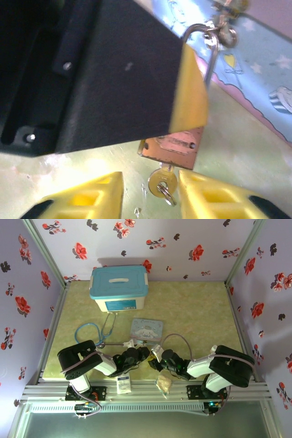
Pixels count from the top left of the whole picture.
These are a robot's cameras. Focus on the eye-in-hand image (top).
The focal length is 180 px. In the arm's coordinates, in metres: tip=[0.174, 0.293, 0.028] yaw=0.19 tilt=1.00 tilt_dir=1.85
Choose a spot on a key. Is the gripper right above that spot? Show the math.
Key: pixel (162, 182)
Where the gripper would land: (150, 179)
Error right in the picture ≈ 0.005 m
Error up in the picture ≈ 0.000 m
Picture right, in the arm's axes = (cos(yaw), sin(yaw)) = (cos(0.19), sin(0.19)) = (0.982, 0.189)
Picture up, in the arm's axes = (-sin(yaw), cos(yaw)) = (-0.189, 0.982)
Move = error right × picture right + error up × picture up = 0.005 × (0.982, 0.189) + 0.000 × (-0.189, 0.982) = (0.005, 0.001) m
Goal = tip + move = (0.174, 0.293) + (0.005, 0.001) = (0.179, 0.294) m
Distance to move = √(0.005² + 0.001²) = 0.005 m
Lined up (within 0.02 m)? 0.005 < 0.02, so yes
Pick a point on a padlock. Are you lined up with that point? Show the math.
Padlock: pixel (175, 145)
Where the gripper would land: (150, 179)
Error right in the picture ≈ 0.015 m
Error up in the picture ≈ 0.012 m
Picture right, in the arm's axes = (cos(yaw), sin(yaw)) = (cos(0.19), sin(0.19)) = (0.982, 0.189)
Picture up, in the arm's axes = (-sin(yaw), cos(yaw)) = (-0.189, 0.982)
Move = error right × picture right + error up × picture up = 0.015 × (0.982, 0.189) + 0.012 × (-0.189, 0.982) = (0.012, 0.015) m
Goal = tip + move = (0.174, 0.293) + (0.012, 0.015) = (0.186, 0.308) m
Distance to move = √(0.012² + 0.015²) = 0.019 m
Lined up (within 0.02 m)? 0.019 < 0.02, so yes
